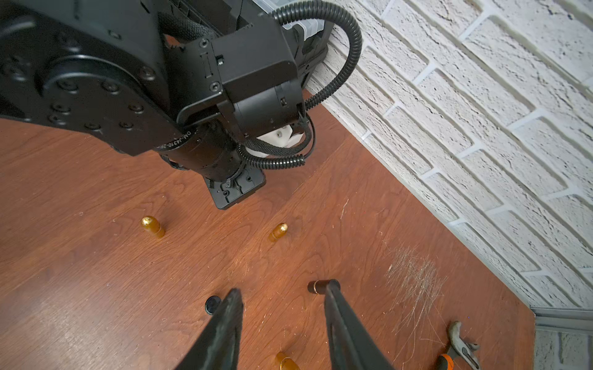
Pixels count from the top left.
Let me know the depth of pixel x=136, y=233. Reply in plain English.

Measured from the camera, pixel x=136, y=233 is 0.326 m away.

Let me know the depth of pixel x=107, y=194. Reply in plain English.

Measured from the camera, pixel x=107, y=194 is 0.335 m away.

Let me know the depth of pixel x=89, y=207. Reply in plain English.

Measured from the camera, pixel x=89, y=207 is 0.321 m away.

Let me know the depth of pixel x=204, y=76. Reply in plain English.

Measured from the camera, pixel x=204, y=76 is 0.119 m away.

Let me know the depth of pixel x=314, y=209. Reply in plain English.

Measured from the camera, pixel x=314, y=209 is 0.432 m away.

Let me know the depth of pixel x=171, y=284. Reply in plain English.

Measured from the camera, pixel x=171, y=284 is 0.313 m away.

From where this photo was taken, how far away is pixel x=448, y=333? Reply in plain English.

Along the camera's viewing axis, pixel x=448, y=333 is 0.409 m out.

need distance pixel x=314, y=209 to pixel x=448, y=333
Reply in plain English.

The 3D distance between pixel x=314, y=209 and pixel x=448, y=333 comes to 0.345 m.

